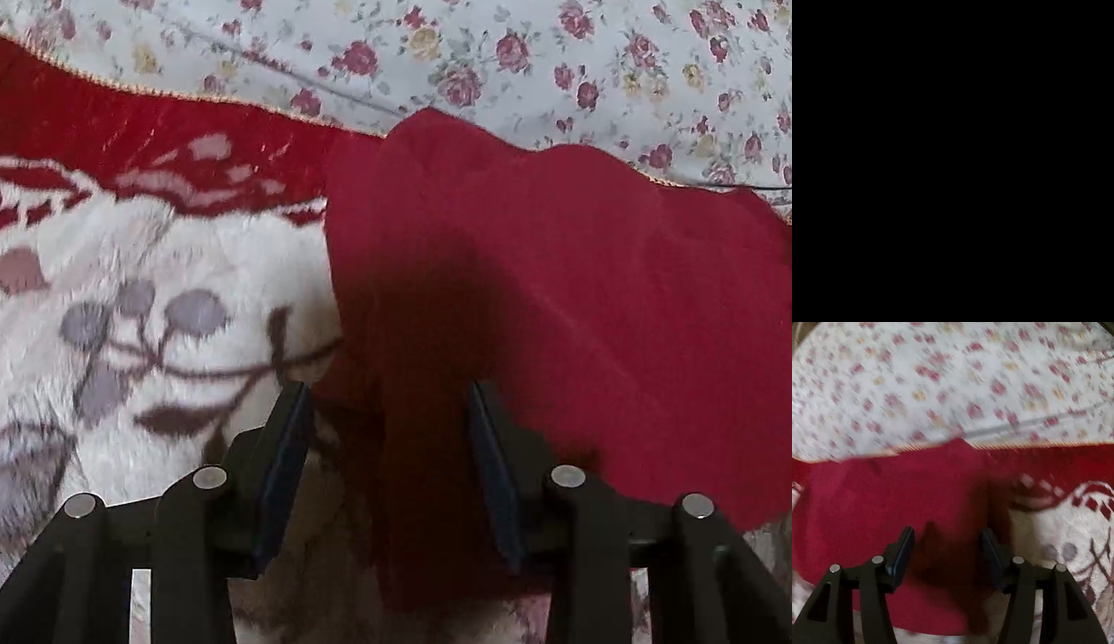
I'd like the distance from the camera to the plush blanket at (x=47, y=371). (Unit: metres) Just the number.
0.139

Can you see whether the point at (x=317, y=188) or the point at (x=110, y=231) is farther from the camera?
point at (x=317, y=188)

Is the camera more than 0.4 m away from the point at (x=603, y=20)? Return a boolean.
False

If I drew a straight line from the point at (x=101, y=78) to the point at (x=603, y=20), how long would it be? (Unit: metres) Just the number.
0.402

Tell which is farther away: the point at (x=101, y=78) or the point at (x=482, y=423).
point at (x=101, y=78)

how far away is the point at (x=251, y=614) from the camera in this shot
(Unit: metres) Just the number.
0.111

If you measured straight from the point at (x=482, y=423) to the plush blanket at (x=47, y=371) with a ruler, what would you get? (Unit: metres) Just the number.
0.162

